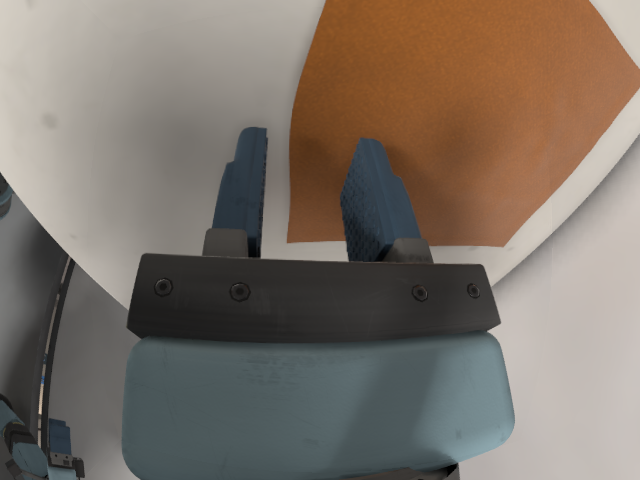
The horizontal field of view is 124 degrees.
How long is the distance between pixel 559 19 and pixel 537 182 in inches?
5.71

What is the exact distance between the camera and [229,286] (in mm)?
63

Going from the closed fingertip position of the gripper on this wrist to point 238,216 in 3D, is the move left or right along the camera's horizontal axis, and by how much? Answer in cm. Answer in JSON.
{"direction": "left", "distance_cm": 1.8}

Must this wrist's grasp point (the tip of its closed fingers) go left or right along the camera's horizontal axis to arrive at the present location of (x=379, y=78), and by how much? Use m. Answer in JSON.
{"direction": "right", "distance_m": 0.035}

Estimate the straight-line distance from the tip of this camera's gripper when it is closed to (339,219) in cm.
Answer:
10.1

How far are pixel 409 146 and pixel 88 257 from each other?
1.004ft

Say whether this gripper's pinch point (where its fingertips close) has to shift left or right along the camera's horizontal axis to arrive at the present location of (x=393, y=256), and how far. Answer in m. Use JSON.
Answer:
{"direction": "right", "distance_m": 0.027}

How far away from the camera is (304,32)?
4.24 inches

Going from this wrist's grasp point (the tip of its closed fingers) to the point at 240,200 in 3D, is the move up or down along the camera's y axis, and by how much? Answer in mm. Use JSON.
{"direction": "down", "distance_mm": 21}

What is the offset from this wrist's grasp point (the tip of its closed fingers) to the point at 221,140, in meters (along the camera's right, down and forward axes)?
(-0.050, -0.023, 0.026)

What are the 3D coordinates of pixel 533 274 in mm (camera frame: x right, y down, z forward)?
(284, 46, 321)

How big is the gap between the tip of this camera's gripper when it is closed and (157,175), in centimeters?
10.7

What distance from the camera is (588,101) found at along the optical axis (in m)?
0.13

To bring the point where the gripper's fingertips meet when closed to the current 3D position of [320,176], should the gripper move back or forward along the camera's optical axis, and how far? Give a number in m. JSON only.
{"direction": "forward", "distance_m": 0.058}

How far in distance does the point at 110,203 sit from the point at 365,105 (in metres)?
0.19

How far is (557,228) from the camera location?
0.915 feet

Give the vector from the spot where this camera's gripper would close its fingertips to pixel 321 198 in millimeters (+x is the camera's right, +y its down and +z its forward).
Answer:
(6, 4, 76)

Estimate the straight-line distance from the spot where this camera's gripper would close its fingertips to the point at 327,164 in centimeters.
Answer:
5.2

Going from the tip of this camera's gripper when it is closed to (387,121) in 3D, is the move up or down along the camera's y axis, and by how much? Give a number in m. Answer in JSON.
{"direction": "up", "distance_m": 0.033}

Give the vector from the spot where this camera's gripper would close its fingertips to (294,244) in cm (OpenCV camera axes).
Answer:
(-1.6, 3.6, 12.3)
